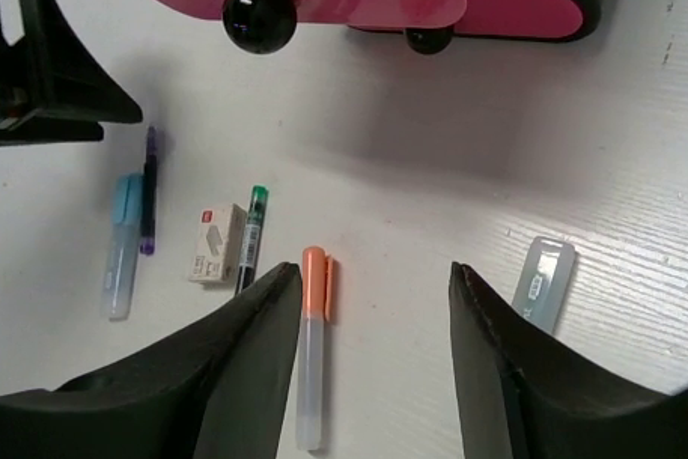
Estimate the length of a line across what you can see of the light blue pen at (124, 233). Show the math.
Physical span ≈ 11.8 cm
Edge pixels: (114, 320), (131, 175)
Span in the image = sqrt((131 - 114)^2 + (320 - 175)^2) = 146 px
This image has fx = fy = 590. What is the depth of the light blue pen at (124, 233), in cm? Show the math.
Distance = focal length * physical span / span in the image = 590 * 11.8 / 146 = 47.7 cm
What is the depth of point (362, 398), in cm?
33.8
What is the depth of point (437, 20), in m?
0.227
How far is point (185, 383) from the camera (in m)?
0.075
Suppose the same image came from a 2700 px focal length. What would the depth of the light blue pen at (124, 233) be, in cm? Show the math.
Distance = focal length * physical span / span in the image = 2700 * 11.8 / 146 = 218.2 cm
